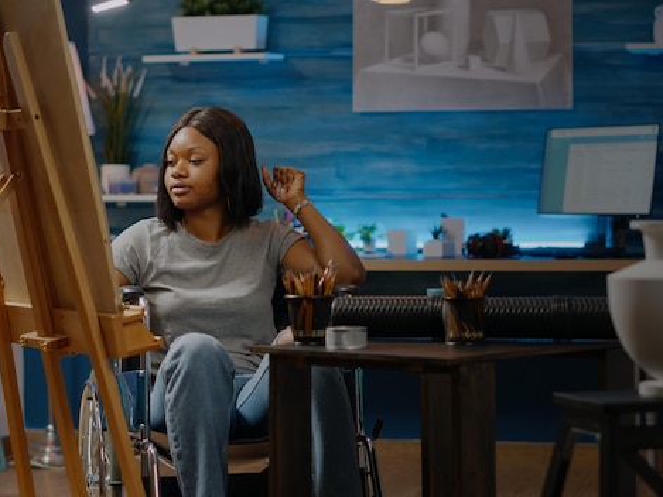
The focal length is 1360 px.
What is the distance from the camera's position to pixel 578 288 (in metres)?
5.25

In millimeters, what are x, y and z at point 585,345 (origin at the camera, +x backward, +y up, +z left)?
(-2582, -183, -482)

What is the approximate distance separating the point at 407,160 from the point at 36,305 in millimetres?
2862

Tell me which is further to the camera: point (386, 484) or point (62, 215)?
point (386, 484)

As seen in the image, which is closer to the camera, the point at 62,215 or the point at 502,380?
the point at 62,215

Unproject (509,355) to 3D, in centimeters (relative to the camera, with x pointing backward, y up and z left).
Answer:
(-245, -19, -32)

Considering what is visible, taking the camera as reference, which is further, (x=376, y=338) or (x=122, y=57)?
(x=122, y=57)

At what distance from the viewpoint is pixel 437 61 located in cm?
531

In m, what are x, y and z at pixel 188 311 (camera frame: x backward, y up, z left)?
(-3.39, -0.16, 0.36)

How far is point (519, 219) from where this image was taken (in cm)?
534

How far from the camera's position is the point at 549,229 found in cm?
529

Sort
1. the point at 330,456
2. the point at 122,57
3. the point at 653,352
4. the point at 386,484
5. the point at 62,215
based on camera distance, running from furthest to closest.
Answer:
the point at 122,57 → the point at 386,484 → the point at 330,456 → the point at 62,215 → the point at 653,352

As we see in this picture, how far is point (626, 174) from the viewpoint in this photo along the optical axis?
497 cm

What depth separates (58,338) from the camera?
2.73m

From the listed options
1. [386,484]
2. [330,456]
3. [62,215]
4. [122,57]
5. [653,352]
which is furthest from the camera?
[122,57]

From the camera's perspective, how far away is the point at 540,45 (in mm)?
5232

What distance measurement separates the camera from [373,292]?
541 cm

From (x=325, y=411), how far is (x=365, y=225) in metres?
2.42

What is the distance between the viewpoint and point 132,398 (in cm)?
322

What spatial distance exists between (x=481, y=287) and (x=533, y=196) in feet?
9.22

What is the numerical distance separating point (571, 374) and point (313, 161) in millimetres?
1329

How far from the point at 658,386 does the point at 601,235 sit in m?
3.22

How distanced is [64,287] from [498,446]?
285 cm
